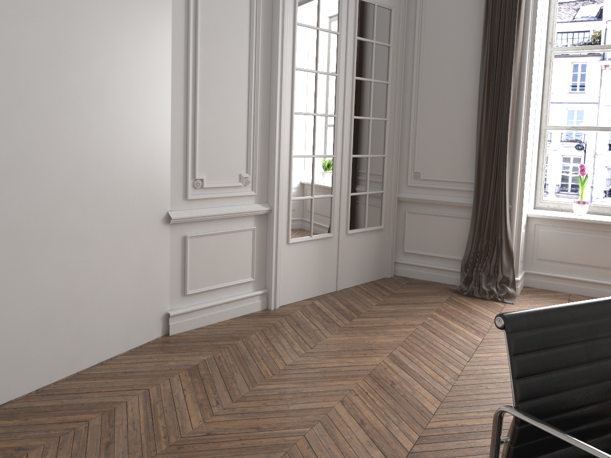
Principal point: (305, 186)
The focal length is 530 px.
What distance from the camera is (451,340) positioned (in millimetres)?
3526

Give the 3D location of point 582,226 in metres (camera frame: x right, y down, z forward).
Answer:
(2.45, 0.36, 4.67)

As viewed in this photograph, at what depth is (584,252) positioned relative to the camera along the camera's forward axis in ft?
15.3

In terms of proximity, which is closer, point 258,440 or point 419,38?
point 258,440

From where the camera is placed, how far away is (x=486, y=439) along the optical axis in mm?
2369

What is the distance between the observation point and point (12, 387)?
2575mm

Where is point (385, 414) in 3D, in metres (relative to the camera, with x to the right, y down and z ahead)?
(0.39, 1.11, 2.56)

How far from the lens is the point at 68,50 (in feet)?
8.85

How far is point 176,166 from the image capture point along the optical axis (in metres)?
3.42

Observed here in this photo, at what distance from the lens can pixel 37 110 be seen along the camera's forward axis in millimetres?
2578

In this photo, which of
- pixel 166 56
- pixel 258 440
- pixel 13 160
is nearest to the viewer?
pixel 258 440

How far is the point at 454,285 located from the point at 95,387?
3256mm

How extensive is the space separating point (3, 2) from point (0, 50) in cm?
22

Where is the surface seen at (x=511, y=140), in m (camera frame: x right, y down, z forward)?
(1.74, -0.39, 4.46)

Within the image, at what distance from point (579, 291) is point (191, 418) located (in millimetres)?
3725

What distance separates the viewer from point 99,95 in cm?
288

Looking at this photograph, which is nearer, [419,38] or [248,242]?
[248,242]

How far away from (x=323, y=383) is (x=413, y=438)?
0.64 m

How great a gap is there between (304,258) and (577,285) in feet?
8.21

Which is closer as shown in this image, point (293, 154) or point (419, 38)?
point (293, 154)

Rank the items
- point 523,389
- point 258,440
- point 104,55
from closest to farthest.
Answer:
point 523,389 → point 258,440 → point 104,55

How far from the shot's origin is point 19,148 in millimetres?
2515

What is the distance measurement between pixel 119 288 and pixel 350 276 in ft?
7.20
